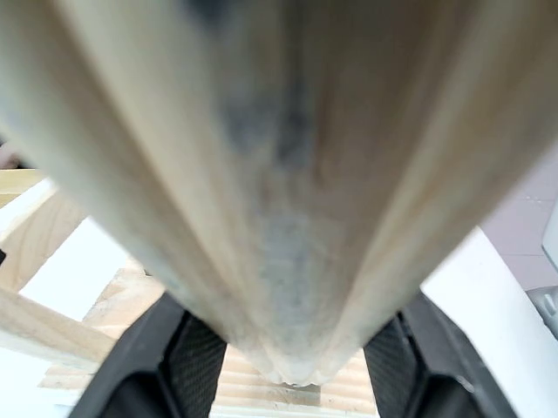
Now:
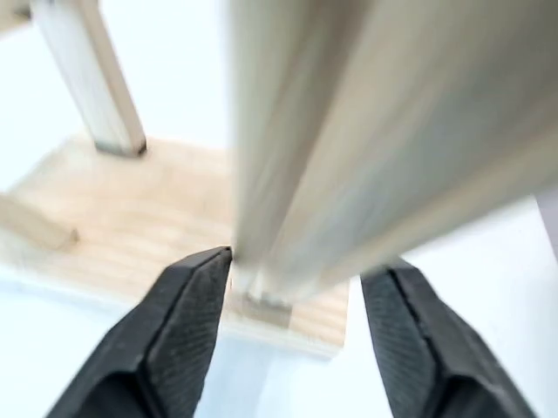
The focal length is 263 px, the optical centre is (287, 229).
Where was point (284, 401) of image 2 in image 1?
out of view
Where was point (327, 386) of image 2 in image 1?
out of view
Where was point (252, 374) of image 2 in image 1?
out of view
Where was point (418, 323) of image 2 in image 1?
on the gripper
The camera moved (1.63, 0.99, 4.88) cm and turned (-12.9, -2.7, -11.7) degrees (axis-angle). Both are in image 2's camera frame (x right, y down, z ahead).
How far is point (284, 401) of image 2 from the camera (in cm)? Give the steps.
Same point in image 1: out of view, so can't triangulate
Depth ≈ 14.7 cm
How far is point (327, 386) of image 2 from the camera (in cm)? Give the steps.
Same point in image 1: out of view, so can't triangulate
Depth ≈ 15.2 cm
